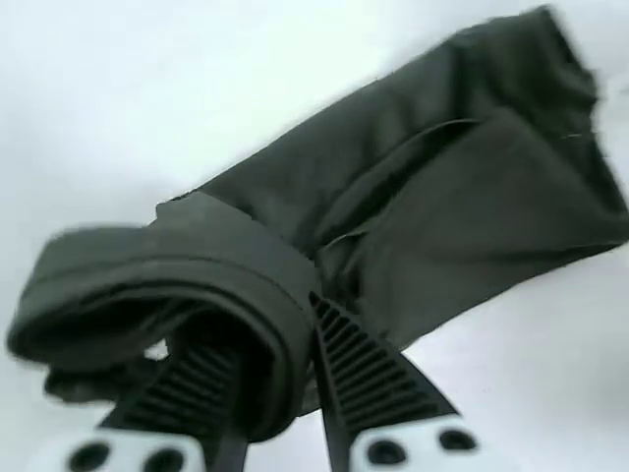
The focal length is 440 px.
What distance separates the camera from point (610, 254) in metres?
0.226

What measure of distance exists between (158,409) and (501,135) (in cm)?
18.5

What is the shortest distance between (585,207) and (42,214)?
0.920ft

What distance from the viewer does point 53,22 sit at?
0.736ft

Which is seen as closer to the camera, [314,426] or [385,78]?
[385,78]

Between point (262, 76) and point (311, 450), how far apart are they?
0.708ft

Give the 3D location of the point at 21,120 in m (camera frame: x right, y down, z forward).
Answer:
(-0.156, -0.062, 0.237)

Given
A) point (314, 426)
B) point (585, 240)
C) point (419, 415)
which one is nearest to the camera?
point (419, 415)

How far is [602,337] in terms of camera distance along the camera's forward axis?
236 mm

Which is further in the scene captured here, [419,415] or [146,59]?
[146,59]

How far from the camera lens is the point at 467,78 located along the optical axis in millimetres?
204

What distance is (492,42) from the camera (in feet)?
0.655

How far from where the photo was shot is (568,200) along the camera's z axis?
208 millimetres

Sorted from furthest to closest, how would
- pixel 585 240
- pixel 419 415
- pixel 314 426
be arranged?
1. pixel 314 426
2. pixel 585 240
3. pixel 419 415

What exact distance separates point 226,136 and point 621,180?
19.6cm

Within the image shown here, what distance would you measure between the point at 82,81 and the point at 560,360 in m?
0.293

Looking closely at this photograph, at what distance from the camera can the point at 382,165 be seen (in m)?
0.213

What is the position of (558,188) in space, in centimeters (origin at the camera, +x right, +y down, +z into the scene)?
(11.4, -2.2, 20.8)

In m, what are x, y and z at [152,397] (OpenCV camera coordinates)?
(-0.031, 0.031, 0.086)

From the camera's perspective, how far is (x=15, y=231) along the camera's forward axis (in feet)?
0.828

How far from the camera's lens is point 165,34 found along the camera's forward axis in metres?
0.221

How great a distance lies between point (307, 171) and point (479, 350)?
0.444 feet
